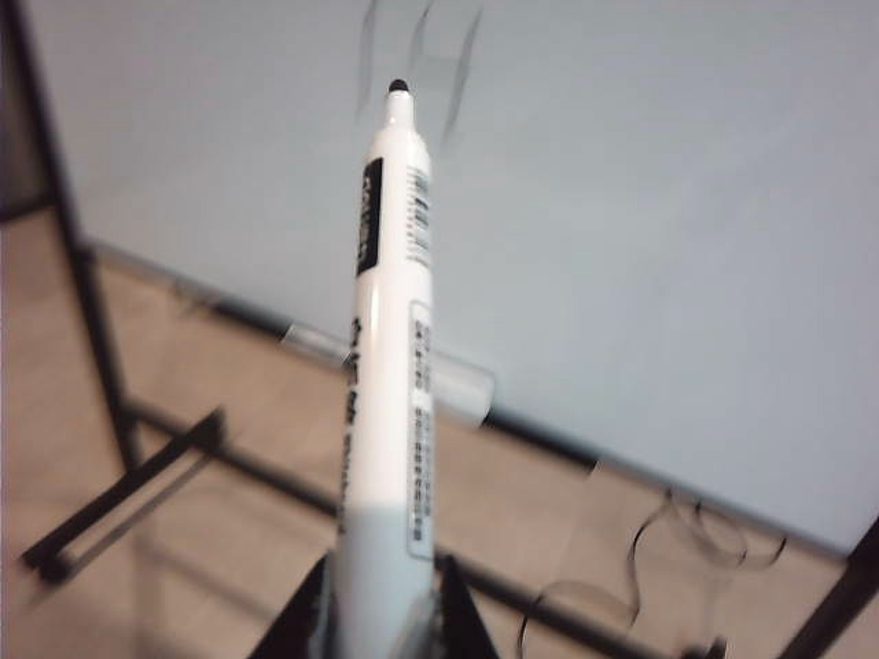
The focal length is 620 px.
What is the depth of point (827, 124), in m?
0.494
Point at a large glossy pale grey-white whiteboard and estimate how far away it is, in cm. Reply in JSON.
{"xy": [657, 168], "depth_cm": 57.0}
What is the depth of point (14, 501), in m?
1.409
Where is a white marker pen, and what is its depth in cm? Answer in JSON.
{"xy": [382, 570], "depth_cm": 8.6}
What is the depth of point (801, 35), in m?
0.475
